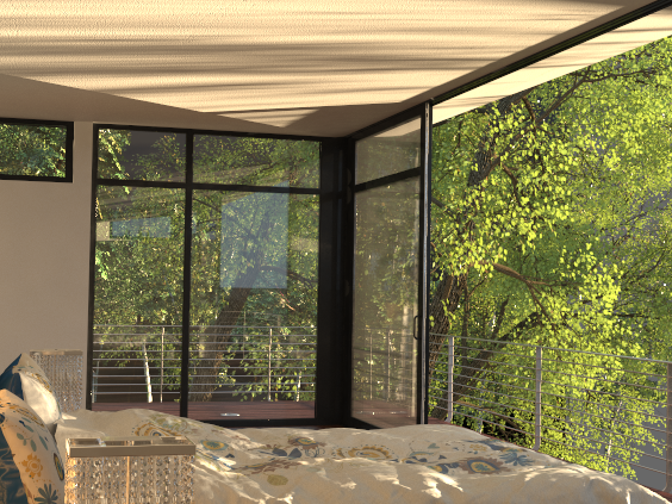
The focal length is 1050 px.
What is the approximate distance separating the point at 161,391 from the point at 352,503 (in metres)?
5.92

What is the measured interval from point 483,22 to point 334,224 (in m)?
4.55

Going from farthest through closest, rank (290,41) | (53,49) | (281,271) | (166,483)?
1. (281,271)
2. (290,41)
3. (53,49)
4. (166,483)

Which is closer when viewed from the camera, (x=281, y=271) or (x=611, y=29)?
(x=611, y=29)

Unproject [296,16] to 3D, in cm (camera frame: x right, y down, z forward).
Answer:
(-15, -91, 404)

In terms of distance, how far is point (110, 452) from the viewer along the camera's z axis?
1.99m

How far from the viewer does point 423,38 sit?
490 centimetres

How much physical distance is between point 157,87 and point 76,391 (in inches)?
61.3

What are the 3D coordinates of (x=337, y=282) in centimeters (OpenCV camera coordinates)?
(1, 27, 911)

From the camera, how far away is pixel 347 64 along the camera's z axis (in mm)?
5361

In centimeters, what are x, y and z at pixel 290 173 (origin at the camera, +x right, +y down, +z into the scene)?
(-39, -68, 903)

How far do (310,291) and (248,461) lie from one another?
5.59 metres

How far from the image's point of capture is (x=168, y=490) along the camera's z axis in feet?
6.72

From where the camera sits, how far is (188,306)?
8.73m

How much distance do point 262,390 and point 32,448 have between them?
6242 millimetres

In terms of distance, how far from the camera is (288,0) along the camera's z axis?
377 cm

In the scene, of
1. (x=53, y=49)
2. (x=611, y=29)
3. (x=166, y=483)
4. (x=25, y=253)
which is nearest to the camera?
(x=166, y=483)

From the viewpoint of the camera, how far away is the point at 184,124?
319 inches

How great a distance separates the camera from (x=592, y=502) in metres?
3.11

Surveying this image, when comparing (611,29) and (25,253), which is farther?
(25,253)

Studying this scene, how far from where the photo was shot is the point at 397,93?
266 inches

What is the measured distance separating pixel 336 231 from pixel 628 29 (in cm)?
407

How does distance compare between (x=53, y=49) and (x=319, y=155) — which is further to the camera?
(x=319, y=155)
